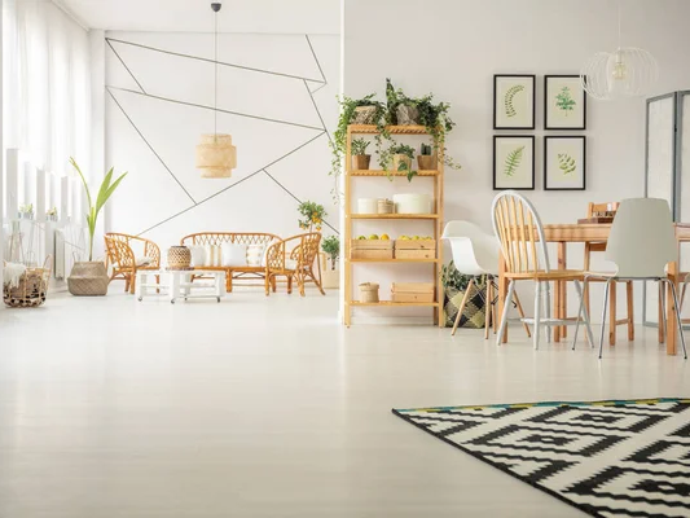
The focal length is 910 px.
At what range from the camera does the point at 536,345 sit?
483 centimetres

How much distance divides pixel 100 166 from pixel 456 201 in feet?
22.9

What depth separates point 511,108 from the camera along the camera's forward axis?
21.7 ft

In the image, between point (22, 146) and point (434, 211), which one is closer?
point (434, 211)

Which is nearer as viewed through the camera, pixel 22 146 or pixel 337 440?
pixel 337 440

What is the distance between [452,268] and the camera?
21.0ft

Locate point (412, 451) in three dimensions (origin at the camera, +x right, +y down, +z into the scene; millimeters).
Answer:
(174, 495, 2341)

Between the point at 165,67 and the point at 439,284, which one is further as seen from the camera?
the point at 165,67

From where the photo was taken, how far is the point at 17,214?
901 centimetres

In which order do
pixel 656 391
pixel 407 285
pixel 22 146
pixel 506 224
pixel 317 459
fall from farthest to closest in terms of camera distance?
pixel 22 146 → pixel 407 285 → pixel 506 224 → pixel 656 391 → pixel 317 459

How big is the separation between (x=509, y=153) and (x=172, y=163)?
6.88 m

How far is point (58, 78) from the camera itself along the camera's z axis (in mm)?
10905

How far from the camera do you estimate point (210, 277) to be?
12.2 metres

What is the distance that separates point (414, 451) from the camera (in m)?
2.34

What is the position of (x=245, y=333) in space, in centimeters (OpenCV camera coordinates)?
(-63, 47, 575)

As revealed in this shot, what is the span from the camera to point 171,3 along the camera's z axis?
1078cm

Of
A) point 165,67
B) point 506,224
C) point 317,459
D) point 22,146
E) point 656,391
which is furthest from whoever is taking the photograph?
point 165,67

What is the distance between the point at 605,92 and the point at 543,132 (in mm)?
540

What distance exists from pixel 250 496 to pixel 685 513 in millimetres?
872

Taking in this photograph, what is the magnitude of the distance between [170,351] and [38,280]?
13.2 ft

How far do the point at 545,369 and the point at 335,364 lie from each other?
940 mm

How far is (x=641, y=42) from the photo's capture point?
669 cm

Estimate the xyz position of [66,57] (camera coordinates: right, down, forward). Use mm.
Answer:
(-3423, -2476, 11202)
